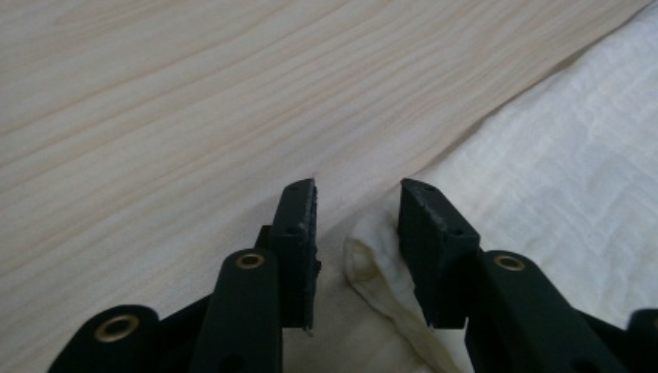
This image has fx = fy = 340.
distance camera to point (168, 268) - 107mm
deeper of point (545, 153) and point (418, 272) - point (545, 153)
the cloth at (373, 269) depth estimate - 103mm
point (259, 224) z-depth - 115mm
point (491, 122) range from camera - 137mm
straight-line distance the cloth at (373, 269) to point (256, 45) - 111mm
point (256, 45) z distance from camera - 151mm
distance camera to point (379, 22) - 161mm
